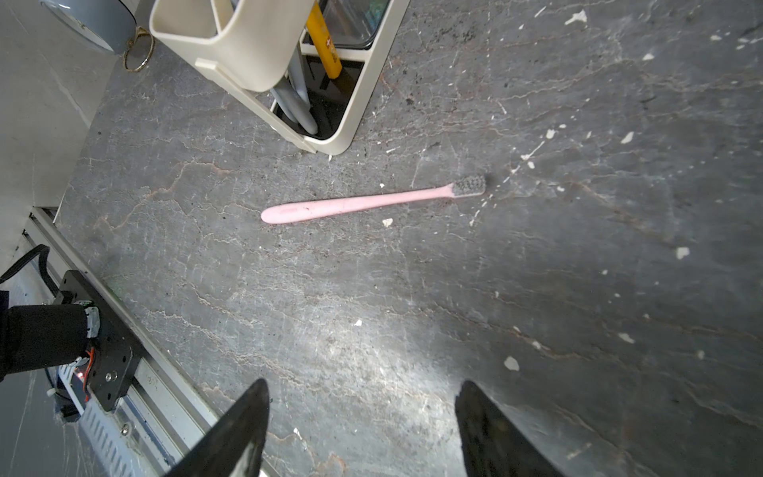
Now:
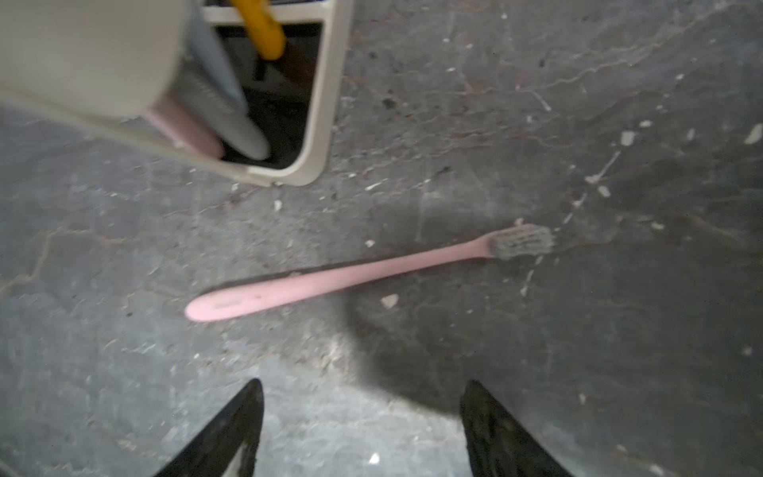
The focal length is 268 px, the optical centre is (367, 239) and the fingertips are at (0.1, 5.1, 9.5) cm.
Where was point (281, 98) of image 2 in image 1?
[332, 101]
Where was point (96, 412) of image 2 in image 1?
[189, 278]
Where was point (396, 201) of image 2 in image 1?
[403, 160]
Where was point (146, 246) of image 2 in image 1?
[243, 176]
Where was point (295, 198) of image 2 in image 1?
[341, 154]
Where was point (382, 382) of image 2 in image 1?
[373, 273]
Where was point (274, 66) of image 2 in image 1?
[333, 82]
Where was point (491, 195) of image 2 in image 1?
[461, 162]
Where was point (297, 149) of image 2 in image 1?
[335, 128]
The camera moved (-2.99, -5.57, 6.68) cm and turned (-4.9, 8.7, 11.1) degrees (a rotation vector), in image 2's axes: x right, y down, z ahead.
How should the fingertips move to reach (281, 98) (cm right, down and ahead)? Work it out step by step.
Match in image 1: (332, 101)
Lens distortion: small, but non-square pixels can throw off triangulation
Estimated depth ≈ 13.2 cm
Right of the camera ≈ -4.2 cm
Down from the camera ≈ -6.5 cm
From the fingertips = (right, down, depth) − fingertips = (-4.2, -6.5, 13.2) − (0.1, 5.1, 9.5) = (-4.3, -11.6, 3.7) cm
Between the fingers? no
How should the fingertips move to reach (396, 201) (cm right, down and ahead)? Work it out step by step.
Match in image 1: (403, 160)
Lens distortion: small, but non-square pixels can throw off triangulation
Estimated depth ≈ 12.8 cm
Right of the camera = (x − centre x) × depth / focal length = (396 − 367) × 12.8 / 268 = 1.4 cm
Down from the camera = (y − centre y) × depth / focal length = (201 − 239) × 12.8 / 268 = -1.8 cm
From the fingertips = (right, down, depth) − fingertips = (1.4, -1.8, 12.8) − (0.1, 5.1, 9.5) = (1.3, -6.9, 3.3) cm
Between the fingers? no
